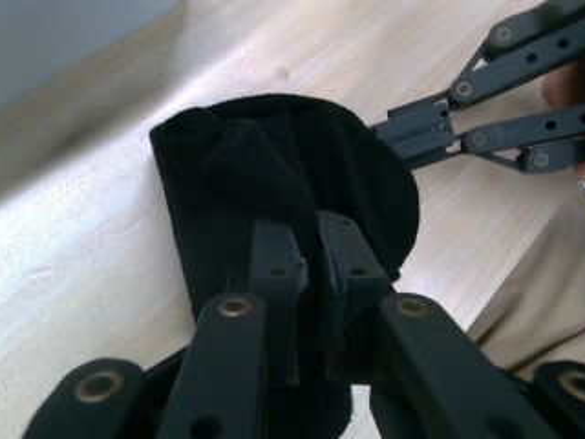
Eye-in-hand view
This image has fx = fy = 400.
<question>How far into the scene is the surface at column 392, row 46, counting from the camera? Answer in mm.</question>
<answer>Around 205 millimeters.</answer>
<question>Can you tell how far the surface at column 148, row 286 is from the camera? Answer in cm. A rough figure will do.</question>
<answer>Around 15 centimeters.</answer>
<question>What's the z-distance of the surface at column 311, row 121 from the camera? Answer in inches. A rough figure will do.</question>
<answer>Around 5 inches.</answer>
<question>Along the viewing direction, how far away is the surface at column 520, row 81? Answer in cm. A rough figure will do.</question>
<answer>Around 15 centimeters.</answer>
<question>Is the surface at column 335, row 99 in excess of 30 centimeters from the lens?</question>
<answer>No.</answer>
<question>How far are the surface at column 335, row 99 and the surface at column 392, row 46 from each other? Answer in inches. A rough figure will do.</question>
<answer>Around 2 inches.</answer>
